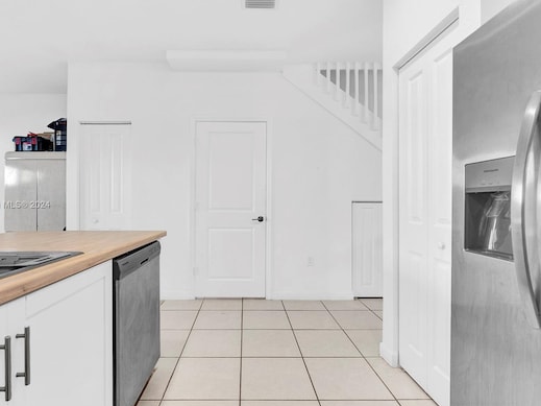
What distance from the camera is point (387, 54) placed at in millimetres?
2652

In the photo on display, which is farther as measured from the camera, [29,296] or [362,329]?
[362,329]

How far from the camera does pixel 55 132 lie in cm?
442

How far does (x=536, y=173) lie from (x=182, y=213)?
3.76m

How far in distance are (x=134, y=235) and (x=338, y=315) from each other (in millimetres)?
2372

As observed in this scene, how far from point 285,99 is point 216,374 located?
10.3 feet

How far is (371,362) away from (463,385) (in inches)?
55.4

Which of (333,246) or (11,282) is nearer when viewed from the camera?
(11,282)

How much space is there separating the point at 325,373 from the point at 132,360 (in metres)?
1.30

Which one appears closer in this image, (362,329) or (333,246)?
(362,329)

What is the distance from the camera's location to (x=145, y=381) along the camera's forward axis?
2014mm

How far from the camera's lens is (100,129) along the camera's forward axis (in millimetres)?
4264

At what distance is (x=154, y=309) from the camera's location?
221 cm

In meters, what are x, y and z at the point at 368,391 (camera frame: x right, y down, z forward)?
(0.59, 1.14, 2.19)

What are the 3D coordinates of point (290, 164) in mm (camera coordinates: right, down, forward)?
(233, -466, 4345)

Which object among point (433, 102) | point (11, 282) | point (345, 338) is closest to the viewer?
point (11, 282)

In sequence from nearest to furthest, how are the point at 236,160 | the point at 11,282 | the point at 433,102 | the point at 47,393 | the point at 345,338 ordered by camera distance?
the point at 11,282 → the point at 47,393 → the point at 433,102 → the point at 345,338 → the point at 236,160

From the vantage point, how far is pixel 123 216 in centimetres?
430

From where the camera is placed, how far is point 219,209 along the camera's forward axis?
433 centimetres

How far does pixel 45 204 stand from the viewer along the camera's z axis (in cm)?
435

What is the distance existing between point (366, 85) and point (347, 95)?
0.77ft

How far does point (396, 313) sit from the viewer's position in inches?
99.5

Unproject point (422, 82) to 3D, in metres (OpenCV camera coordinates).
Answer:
(0.92, -0.73, 2.23)
